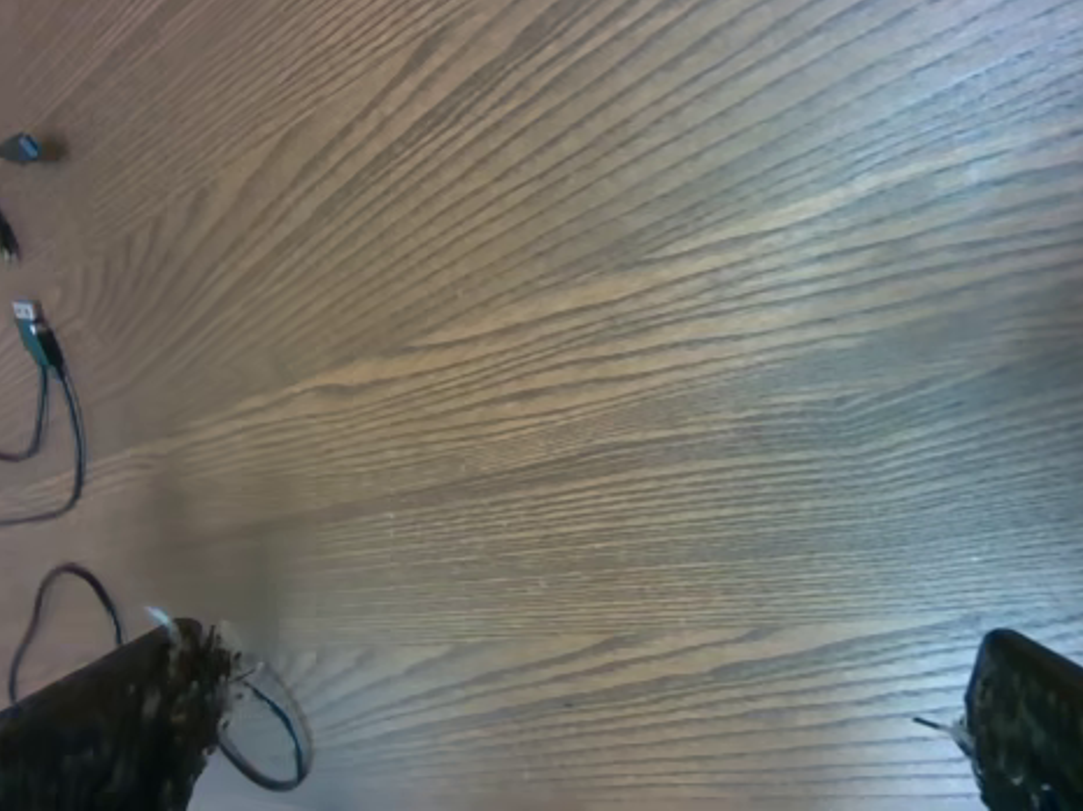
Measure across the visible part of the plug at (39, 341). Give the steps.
Real size ≈ 5.2 cm
Edge pixels: (19, 300), (53, 367)
Size in pixels = √((53 − 19)² + (367 − 300)²) = 75 px
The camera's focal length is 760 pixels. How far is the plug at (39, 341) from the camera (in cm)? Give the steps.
Distance = focal length × real size ÷ size in pixels = 760 × 5.2 ÷ 75 = 52.7 cm
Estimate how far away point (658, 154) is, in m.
0.287
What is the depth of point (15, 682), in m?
0.743
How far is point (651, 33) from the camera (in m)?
0.276
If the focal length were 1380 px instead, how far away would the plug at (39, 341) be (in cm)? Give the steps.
Distance = focal length × real size ÷ size in pixels = 1380 × 5.2 ÷ 75 = 95.7 cm
